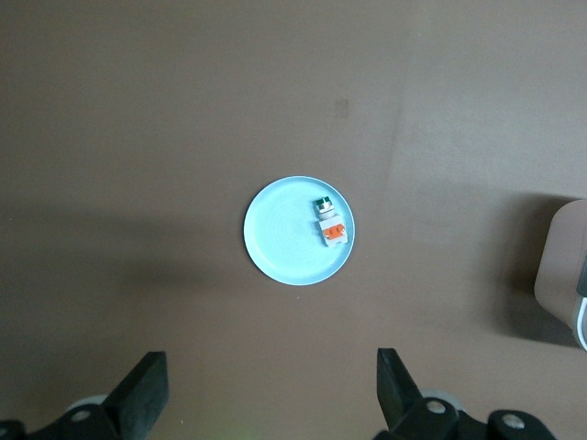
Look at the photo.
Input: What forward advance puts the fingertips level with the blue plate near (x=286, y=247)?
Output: 17.4 inches ahead.
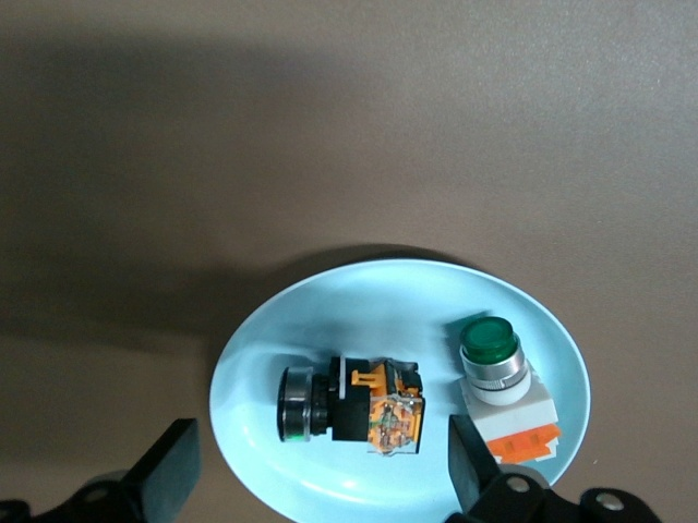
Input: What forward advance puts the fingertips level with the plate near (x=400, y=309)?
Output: 1.4 inches ahead.
